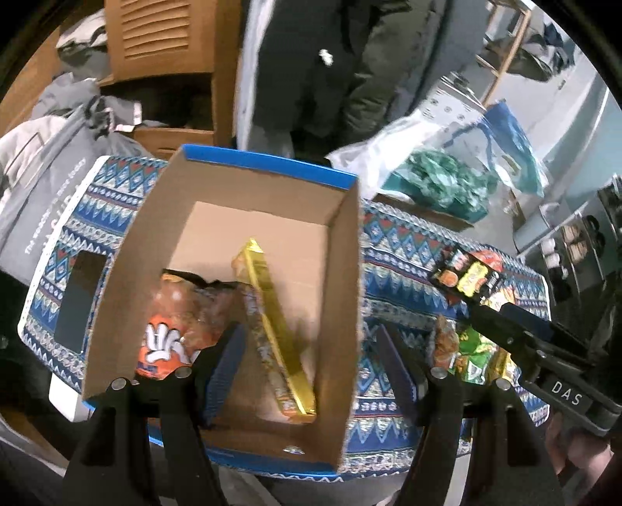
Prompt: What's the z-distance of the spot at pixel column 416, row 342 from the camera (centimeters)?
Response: 30.8 cm

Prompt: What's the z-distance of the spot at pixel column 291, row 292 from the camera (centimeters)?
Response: 30.6 cm

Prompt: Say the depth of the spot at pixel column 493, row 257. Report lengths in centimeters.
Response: 37.0 cm

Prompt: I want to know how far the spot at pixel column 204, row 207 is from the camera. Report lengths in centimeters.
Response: 33.4 cm

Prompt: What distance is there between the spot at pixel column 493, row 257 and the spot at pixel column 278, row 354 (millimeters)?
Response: 433 mm

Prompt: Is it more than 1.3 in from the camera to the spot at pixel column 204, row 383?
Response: Yes

